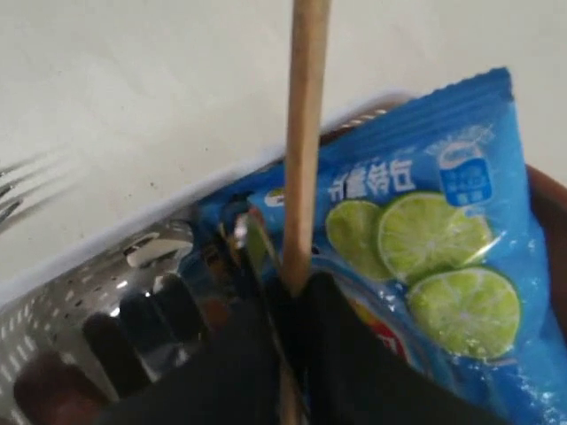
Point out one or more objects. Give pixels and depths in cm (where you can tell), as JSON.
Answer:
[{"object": "wooden chopstick", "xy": [302, 134]}, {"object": "blue chip bag", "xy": [433, 257], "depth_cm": 10.5}]

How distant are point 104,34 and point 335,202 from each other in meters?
0.128

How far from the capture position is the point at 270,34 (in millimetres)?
209

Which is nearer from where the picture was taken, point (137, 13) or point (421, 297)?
point (421, 297)

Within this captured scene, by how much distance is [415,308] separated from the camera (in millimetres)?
113

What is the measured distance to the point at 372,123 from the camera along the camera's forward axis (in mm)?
111

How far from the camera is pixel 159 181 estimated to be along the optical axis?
192 mm

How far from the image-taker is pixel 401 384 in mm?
66

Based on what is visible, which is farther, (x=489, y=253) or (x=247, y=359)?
(x=489, y=253)

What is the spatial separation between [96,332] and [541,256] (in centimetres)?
11.7

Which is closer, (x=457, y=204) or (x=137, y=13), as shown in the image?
(x=457, y=204)

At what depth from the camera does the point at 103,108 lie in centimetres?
18.3

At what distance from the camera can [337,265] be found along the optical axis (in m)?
0.128

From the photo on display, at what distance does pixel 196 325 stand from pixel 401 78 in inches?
6.78

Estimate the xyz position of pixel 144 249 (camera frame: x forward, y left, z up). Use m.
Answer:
(0.134, 0.042, -0.017)

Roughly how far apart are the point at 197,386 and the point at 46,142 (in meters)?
0.147

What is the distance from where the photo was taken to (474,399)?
0.398 ft

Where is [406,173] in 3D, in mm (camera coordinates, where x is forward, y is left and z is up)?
(104, -29, 5)
